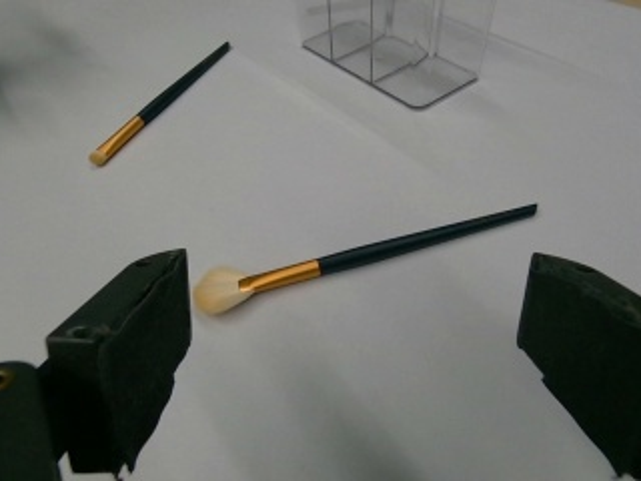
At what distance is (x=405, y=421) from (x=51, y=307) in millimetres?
163

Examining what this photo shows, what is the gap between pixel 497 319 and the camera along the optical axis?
0.171m

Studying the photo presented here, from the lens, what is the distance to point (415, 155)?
0.784ft

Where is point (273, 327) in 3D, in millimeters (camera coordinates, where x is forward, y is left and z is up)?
(179, 19, -36)

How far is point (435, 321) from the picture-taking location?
0.569 feet

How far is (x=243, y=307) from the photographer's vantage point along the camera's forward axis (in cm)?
18.6

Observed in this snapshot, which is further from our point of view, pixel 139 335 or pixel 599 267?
pixel 599 267

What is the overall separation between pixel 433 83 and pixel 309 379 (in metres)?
0.207

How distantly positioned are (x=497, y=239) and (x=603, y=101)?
0.132 m

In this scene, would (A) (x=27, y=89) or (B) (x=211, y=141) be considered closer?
(B) (x=211, y=141)

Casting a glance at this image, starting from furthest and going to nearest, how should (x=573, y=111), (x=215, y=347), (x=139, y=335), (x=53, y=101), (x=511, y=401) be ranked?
(x=53, y=101) > (x=573, y=111) > (x=215, y=347) > (x=511, y=401) > (x=139, y=335)

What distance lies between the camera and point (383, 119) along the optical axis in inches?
10.36

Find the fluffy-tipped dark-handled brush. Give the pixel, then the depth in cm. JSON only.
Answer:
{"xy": [359, 257], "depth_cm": 19.2}

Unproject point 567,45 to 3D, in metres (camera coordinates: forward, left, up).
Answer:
(0.300, -0.170, 0.134)

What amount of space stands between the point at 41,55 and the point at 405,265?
377mm

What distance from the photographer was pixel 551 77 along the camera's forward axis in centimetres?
27.5

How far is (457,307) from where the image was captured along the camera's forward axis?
17.6 cm

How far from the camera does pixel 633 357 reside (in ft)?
0.224
